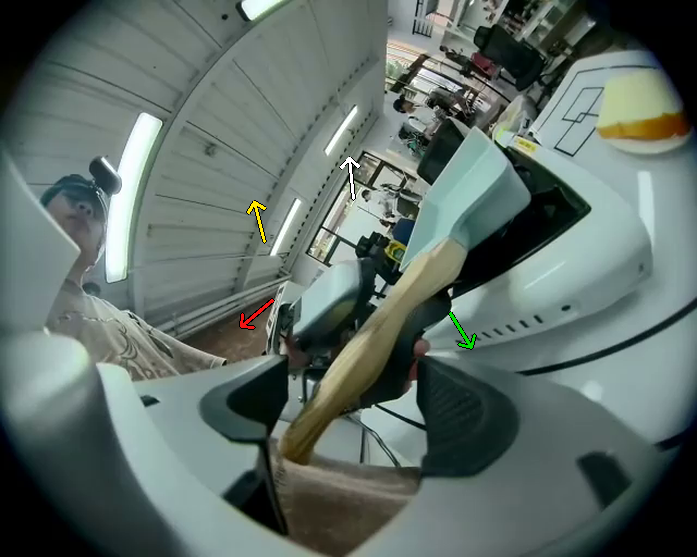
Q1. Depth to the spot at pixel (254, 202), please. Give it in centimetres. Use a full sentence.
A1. The spot at pixel (254, 202) sits 227 centimetres from the camera.

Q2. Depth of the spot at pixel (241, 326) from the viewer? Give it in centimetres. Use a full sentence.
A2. Relative to the camera, the spot at pixel (241, 326) sits at a depth of 247 centimetres.

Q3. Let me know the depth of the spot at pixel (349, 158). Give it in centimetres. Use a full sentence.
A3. The spot at pixel (349, 158) appears at a camera distance of 359 centimetres.

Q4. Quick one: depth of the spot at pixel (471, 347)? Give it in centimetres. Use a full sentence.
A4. Measured from the camera, the spot at pixel (471, 347) is 15 centimetres away.

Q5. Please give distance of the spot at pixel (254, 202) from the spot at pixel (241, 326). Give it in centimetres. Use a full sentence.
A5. The straight-line distance between the spot at pixel (254, 202) and the spot at pixel (241, 326) is 207 centimetres.

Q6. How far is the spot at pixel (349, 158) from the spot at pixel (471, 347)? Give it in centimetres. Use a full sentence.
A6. The real-world distance between the spot at pixel (349, 158) and the spot at pixel (471, 347) is approximately 457 centimetres.

